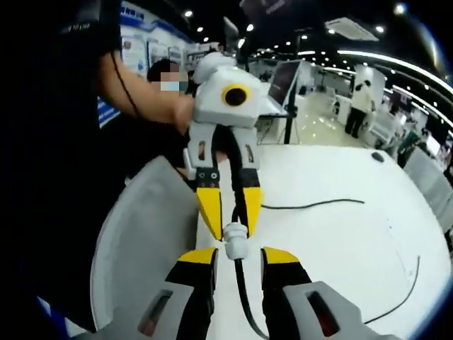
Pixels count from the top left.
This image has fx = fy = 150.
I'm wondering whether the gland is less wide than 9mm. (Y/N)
N.

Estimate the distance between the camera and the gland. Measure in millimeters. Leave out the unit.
109

